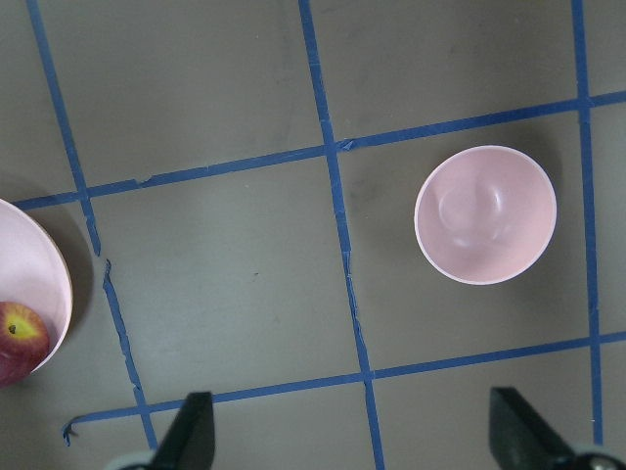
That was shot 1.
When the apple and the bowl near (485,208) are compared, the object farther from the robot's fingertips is the apple.
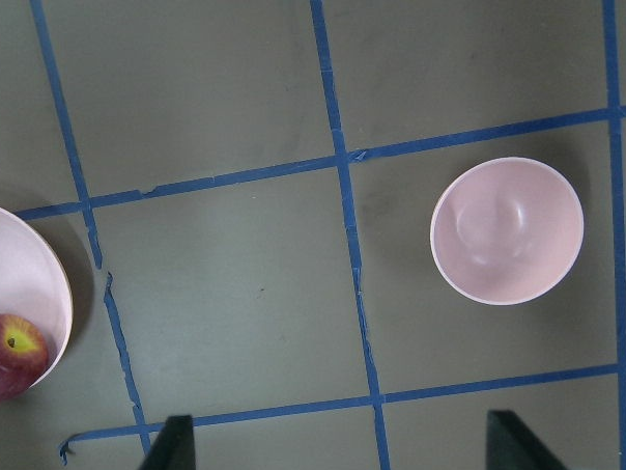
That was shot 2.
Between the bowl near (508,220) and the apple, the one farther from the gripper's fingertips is the apple.
